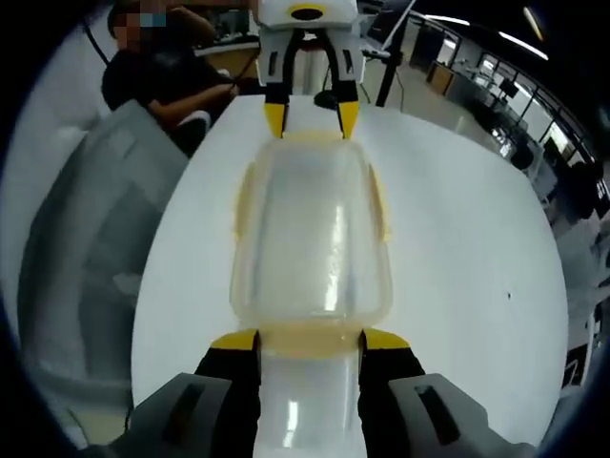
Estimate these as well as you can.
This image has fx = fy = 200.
How much farther the spot at pixel <438, 100> is than the spot at pixel <197, 252> from the camera: two thousand two hundred seventy-one millimetres.
Seen from the camera, of the spot at pixel <209, 256> and the spot at pixel <208, 317> the further one is the spot at pixel <209, 256>.
The distance between the lens and the spot at pixel <199, 305> is one hundred ninety-four millimetres.
Of the two, the spot at pixel <457, 289> and the spot at pixel <263, 388>, the farther is the spot at pixel <457, 289>.
